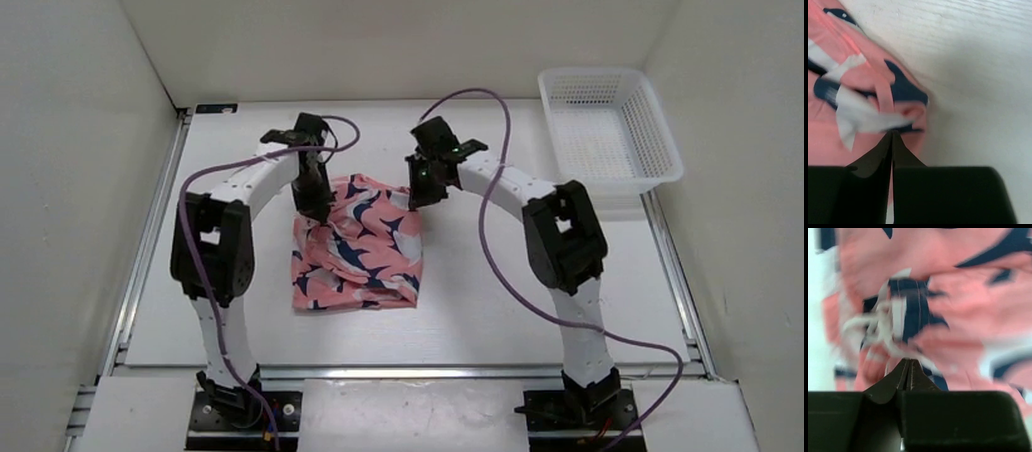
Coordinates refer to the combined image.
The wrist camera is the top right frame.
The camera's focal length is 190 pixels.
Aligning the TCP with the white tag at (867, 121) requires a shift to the left.
